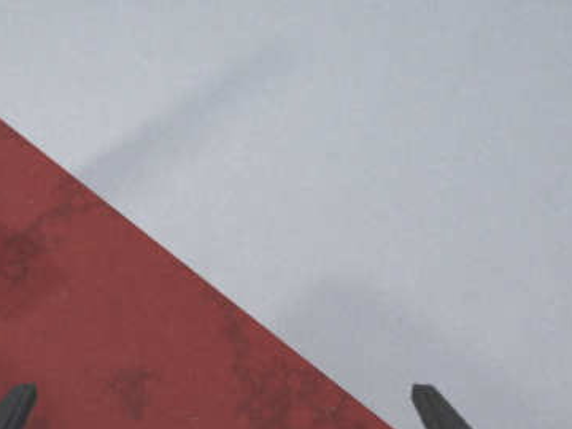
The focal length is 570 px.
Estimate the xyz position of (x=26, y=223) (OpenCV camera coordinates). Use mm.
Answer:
(-128, 4, 268)

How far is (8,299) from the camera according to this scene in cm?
24.3

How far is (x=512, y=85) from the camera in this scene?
51.41 inches

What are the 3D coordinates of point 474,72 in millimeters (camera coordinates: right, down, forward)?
(417, -321, 1334)

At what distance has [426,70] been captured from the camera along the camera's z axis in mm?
1339

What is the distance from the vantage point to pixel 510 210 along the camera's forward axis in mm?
1093

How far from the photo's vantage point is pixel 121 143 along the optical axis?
47.27 inches

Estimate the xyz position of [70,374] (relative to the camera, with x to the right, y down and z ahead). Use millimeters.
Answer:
(-87, 64, 222)

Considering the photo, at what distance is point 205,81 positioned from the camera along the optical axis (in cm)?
132.4

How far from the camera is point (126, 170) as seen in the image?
3.782 feet

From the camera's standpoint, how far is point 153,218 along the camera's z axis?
1.077 metres

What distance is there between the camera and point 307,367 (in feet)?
0.743
